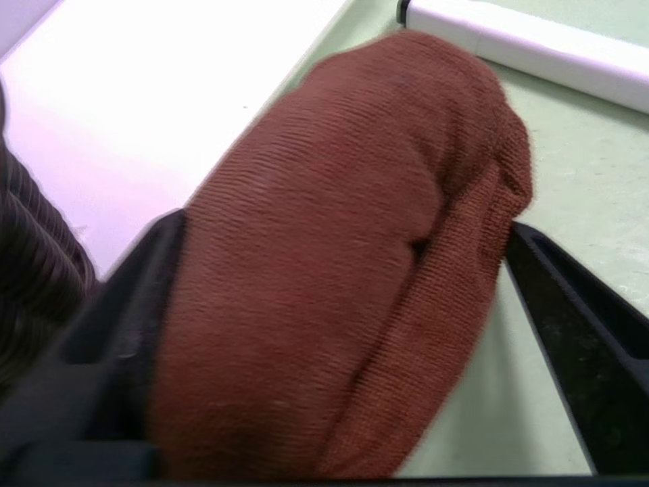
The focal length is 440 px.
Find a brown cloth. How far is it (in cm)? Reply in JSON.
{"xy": [353, 208], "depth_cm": 9.5}
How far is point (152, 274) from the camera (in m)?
0.092
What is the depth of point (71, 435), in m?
0.061
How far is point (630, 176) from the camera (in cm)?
14.2
